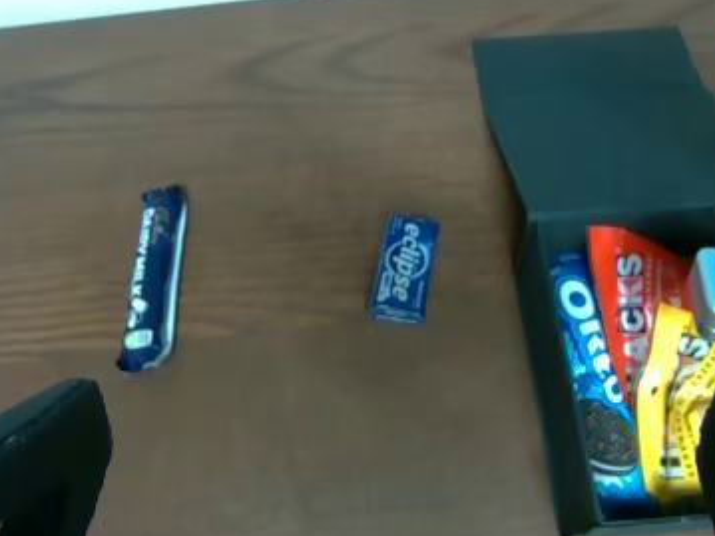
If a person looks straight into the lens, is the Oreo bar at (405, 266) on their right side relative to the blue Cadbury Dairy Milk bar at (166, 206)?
no
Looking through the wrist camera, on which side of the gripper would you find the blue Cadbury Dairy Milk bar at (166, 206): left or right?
left
